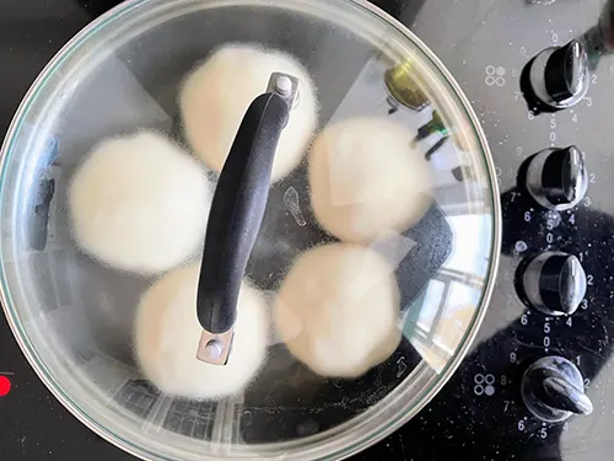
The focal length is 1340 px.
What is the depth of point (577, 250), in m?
0.824
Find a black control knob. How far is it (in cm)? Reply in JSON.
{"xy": [556, 78], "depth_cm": 80.5}
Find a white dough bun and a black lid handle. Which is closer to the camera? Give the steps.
White dough bun: at (139, 203), depth ≈ 74.6 cm
Black lid handle: at (238, 215), depth ≈ 66.5 cm
Comparison: 66.5 < 74.6
Closer to the camera: black lid handle
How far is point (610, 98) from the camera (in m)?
0.839
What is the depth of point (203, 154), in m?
0.757
